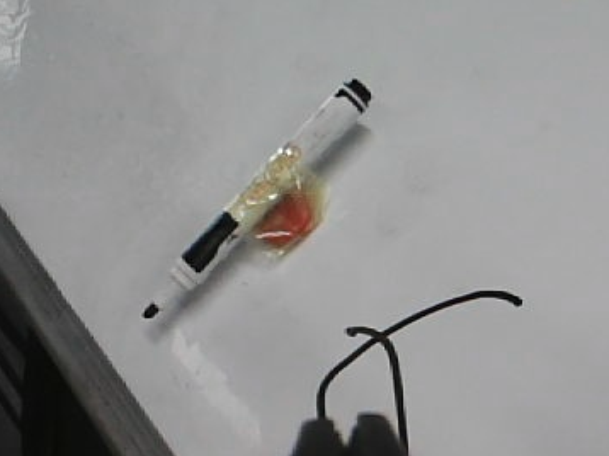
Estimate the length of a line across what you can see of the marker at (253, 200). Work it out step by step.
Physical size ≈ 14.5 cm
Opposite edges: (143, 314), (365, 86)
Apparent size = sqrt((365 - 143)^2 + (314 - 86)^2) = 318 px
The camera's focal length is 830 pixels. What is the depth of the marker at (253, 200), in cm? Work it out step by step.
Depth = focal length * physical size / apparent size = 830 * 14.5 / 318 = 37.8 cm
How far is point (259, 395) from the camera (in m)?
0.344
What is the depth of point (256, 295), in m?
0.366
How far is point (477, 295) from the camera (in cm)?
32.9
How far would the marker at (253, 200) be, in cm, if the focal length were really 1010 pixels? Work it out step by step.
Depth = focal length * physical size / apparent size = 1010 * 14.5 / 318 = 46.1 cm
